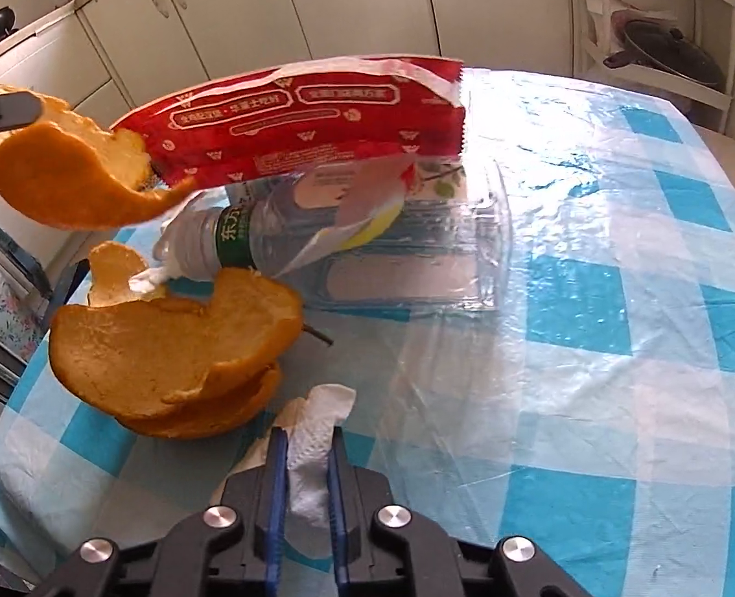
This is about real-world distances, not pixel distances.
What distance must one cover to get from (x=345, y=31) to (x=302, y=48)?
14.5 centimetres

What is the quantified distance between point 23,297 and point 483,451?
110.2 cm

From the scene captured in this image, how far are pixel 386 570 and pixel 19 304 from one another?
108.6 cm

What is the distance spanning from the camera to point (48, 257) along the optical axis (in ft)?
3.105

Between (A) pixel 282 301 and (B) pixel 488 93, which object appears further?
(B) pixel 488 93

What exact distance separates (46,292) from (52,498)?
0.931 meters

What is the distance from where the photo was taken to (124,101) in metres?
1.145

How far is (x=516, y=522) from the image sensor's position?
118 mm

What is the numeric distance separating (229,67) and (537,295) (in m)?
1.251

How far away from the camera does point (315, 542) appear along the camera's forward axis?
0.109 m

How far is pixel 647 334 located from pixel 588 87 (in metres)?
0.297

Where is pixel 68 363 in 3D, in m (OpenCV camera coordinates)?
(-0.112, 0.022, 0.118)

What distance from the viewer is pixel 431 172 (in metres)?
0.154

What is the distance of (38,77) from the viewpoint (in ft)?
2.555

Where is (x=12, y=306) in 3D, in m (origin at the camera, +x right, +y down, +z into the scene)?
(-0.850, -0.010, 0.684)

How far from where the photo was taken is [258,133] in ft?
0.482

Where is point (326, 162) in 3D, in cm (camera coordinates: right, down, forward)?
(-1.5, -5.7, 15.9)

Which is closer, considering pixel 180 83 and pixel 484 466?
pixel 484 466

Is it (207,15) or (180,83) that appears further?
(180,83)

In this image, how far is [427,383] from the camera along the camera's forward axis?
0.528 ft

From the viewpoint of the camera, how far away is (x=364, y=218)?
0.151m

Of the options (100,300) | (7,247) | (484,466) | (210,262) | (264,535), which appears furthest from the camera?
(7,247)

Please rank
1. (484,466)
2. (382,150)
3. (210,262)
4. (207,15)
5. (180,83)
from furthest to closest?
(180,83) > (207,15) > (210,262) > (382,150) > (484,466)
